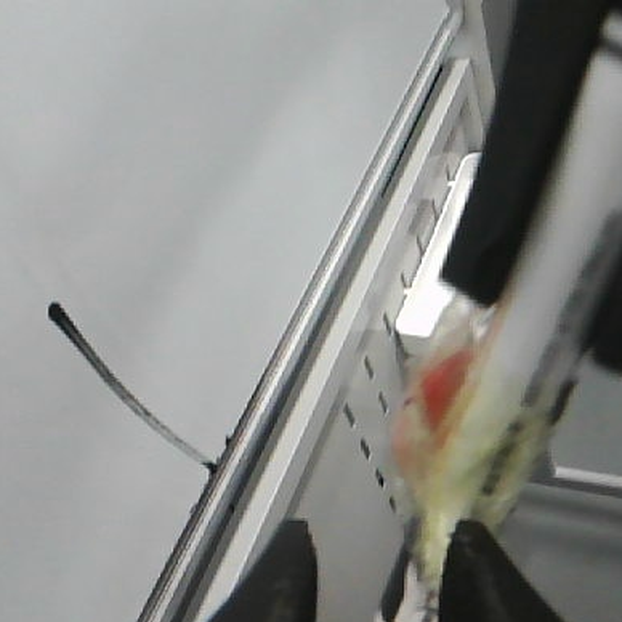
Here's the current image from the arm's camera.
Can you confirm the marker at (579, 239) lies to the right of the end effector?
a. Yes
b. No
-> a
